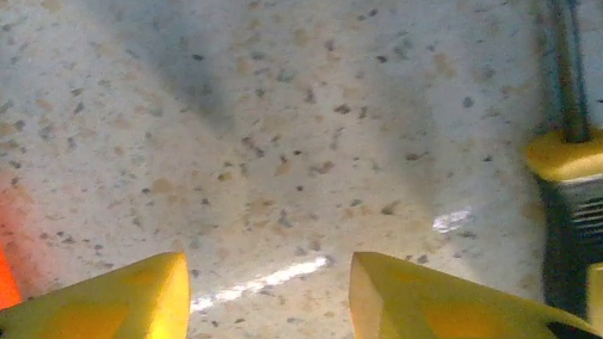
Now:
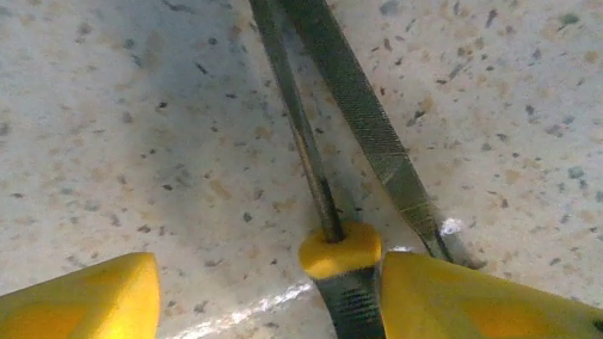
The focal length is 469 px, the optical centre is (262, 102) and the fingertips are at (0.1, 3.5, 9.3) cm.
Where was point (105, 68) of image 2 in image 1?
out of view
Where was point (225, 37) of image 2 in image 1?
out of view
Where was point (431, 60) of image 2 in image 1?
out of view
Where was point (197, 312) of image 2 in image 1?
[384, 214]
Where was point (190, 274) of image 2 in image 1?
[384, 168]
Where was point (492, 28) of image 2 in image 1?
out of view
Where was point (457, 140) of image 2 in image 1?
out of view
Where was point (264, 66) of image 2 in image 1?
out of view
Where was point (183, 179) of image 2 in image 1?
[402, 50]
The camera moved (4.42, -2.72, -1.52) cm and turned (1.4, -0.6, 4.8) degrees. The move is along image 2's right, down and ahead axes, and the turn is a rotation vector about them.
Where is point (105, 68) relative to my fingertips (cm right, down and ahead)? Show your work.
In image 1: out of view, so can't triangulate
Depth by eye ≈ 9.9 cm
Right of the camera = (x − centre x) × depth ÷ focal length = (105 − 262) × 9.9 ÷ 469 = -3.3 cm
Down from the camera = (y − centre y) × depth ÷ focal length = (68 − 102) × 9.9 ÷ 469 = -0.7 cm
Offset = (right, down, depth) − fingertips = (-3.3, -0.7, 9.9) − (0.1, 3.5, 9.3) = (-3.4, -4.2, 0.6) cm
Would the fingertips close on that exact spot? no
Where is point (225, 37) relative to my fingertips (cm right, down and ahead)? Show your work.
In image 1: out of view, so can't triangulate
Depth by eye ≈ 9.5 cm
Right of the camera = (x − centre x) × depth ÷ focal length = (225 − 262) × 9.5 ÷ 469 = -0.7 cm
Down from the camera = (y − centre y) × depth ÷ focal length = (37 − 102) × 9.5 ÷ 469 = -1.3 cm
Offset = (right, down, depth) − fingertips = (-0.7, -1.3, 9.5) − (0.1, 3.5, 9.3) = (-0.8, -4.8, 0.2) cm
Would the fingertips close on that exact spot? no
